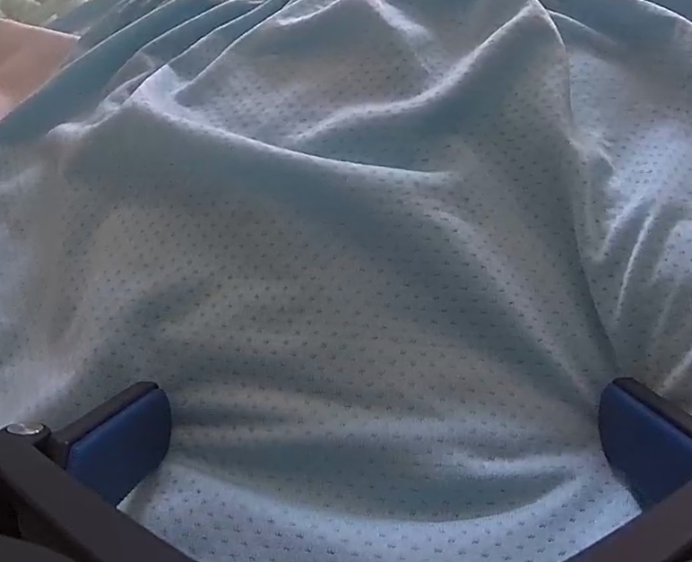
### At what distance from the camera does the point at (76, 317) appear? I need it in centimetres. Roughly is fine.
16 cm

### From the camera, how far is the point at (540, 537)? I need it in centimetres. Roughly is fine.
12 cm

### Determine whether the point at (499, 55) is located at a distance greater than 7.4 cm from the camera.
yep

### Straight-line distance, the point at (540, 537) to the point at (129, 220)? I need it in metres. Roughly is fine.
0.13 m

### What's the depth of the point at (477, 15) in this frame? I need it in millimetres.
188 mm

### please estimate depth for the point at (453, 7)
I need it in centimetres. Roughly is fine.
19 cm

